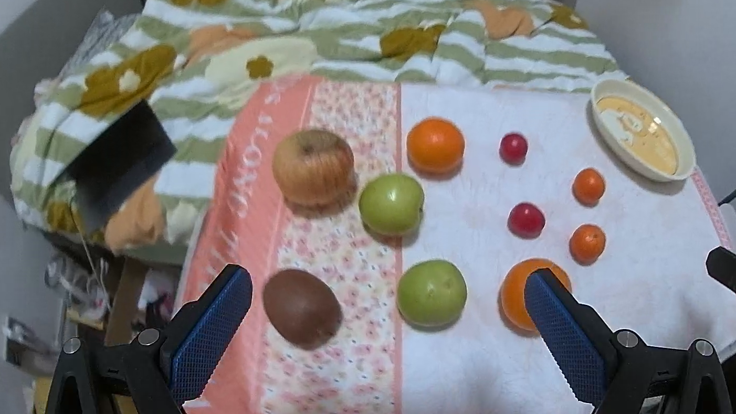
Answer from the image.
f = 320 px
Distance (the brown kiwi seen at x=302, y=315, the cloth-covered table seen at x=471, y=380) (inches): 5.5
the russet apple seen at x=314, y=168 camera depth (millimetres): 256
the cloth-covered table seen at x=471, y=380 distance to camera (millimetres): 208
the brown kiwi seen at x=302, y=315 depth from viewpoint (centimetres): 20.5
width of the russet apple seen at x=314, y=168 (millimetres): 70
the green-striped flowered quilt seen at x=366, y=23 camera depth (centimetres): 82.5
